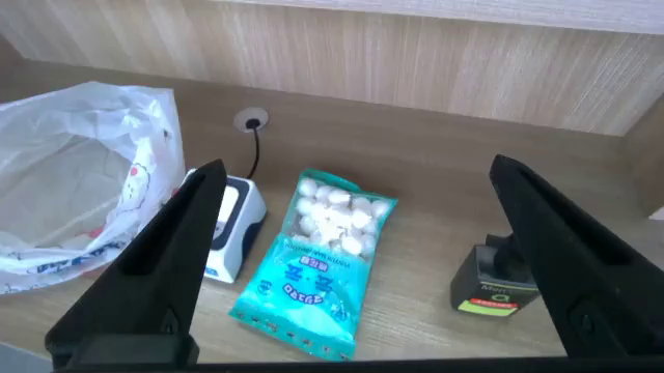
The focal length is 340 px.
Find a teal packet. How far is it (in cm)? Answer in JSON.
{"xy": [301, 299], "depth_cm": 35.8}
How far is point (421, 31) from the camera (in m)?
0.457
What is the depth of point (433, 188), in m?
0.484
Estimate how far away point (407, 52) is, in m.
0.486
